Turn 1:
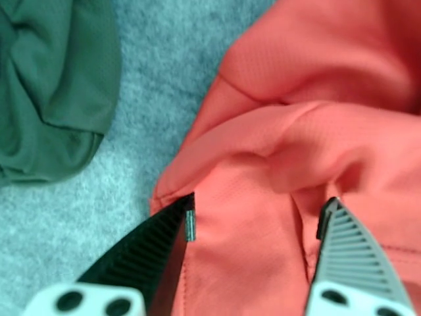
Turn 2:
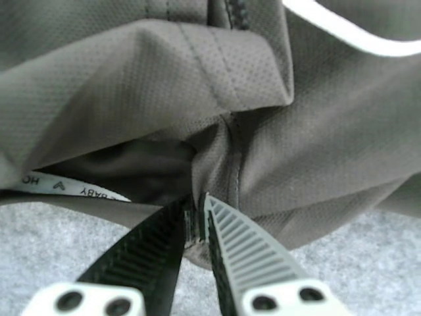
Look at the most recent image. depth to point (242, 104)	8.8 cm
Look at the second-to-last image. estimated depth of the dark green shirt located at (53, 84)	10.9 cm
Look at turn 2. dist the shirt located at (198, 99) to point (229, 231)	4.6 cm
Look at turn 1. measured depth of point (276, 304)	14.7 cm
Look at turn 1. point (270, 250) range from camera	14.1 cm
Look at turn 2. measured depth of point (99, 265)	8.4 cm
